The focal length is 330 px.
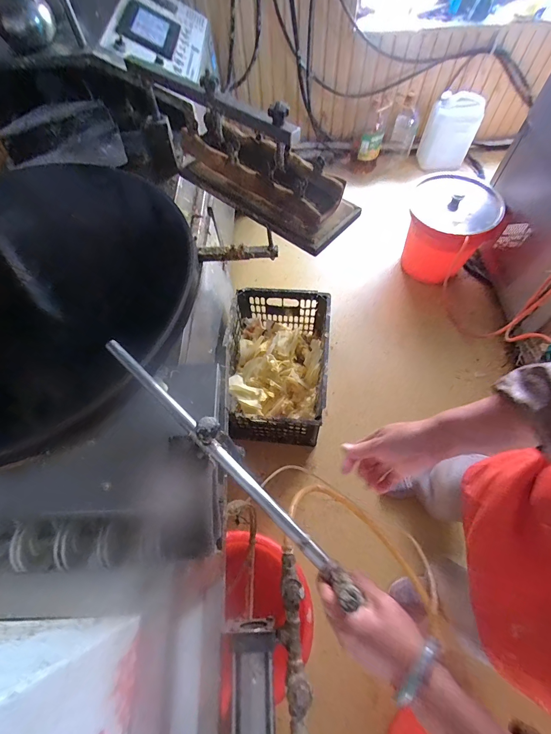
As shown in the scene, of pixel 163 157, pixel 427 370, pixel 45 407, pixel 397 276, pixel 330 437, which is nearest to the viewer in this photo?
pixel 45 407

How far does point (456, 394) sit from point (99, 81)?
61.50 inches

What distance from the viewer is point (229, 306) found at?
1103 millimetres

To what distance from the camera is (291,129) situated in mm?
598

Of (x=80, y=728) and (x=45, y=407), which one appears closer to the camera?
(x=80, y=728)

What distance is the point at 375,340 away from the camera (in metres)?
1.36

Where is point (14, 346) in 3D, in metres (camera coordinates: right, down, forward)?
(-0.527, -0.041, 0.666)

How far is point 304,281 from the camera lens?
1.56 m

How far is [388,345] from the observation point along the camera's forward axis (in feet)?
4.44

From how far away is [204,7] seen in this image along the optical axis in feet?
4.96

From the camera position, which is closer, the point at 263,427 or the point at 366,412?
the point at 263,427

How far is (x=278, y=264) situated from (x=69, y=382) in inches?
41.14

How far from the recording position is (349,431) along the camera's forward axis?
1.23 meters

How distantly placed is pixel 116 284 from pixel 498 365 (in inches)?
56.16

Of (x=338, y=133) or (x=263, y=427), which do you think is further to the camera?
(x=338, y=133)

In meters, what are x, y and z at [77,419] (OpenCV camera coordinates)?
(-0.332, 0.088, 0.554)

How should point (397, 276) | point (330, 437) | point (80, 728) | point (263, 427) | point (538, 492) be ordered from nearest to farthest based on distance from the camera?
point (80, 728) < point (538, 492) < point (263, 427) < point (330, 437) < point (397, 276)

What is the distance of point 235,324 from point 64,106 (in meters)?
0.75

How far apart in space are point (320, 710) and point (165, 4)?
7.589 ft

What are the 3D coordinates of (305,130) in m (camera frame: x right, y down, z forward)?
(0.178, -1.393, 1.944)

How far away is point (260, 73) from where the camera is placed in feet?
5.66

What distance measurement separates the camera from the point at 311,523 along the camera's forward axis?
3.520 feet

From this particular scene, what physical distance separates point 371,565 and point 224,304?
94.9 centimetres
